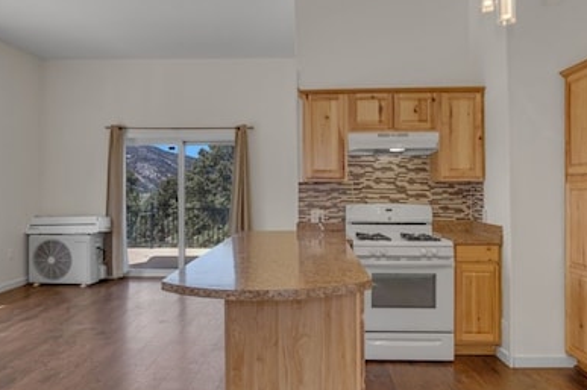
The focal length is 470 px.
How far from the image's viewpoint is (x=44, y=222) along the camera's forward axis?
6213 mm

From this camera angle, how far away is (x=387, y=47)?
423 centimetres

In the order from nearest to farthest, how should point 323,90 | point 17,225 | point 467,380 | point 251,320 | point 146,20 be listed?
point 251,320 < point 467,380 < point 323,90 < point 146,20 < point 17,225

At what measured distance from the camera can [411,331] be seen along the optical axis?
3478 millimetres

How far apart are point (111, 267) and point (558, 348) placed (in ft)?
17.7

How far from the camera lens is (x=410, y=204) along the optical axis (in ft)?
13.7

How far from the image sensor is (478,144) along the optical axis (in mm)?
3883

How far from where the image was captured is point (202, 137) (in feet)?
21.3

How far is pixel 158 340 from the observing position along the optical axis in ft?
13.2

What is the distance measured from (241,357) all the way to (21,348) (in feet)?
8.83

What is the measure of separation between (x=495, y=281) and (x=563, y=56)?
1737 mm

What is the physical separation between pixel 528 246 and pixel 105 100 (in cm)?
564

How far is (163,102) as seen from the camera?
651 centimetres

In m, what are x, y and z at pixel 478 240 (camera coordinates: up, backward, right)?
(-0.35, -3.55, 1.42)

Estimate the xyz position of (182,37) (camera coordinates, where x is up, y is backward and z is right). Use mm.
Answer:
(1878, -5529, -1309)

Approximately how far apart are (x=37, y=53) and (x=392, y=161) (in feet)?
16.6

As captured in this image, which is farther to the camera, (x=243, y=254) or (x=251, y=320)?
(x=243, y=254)

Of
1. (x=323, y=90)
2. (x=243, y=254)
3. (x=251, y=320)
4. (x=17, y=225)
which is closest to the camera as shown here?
(x=251, y=320)

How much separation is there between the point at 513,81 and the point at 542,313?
1.71m

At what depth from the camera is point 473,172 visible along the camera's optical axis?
153 inches

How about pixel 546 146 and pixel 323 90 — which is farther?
pixel 323 90

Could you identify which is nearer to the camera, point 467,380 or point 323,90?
point 467,380

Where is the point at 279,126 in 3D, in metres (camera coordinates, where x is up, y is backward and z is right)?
(0.94, -6.40, -0.18)
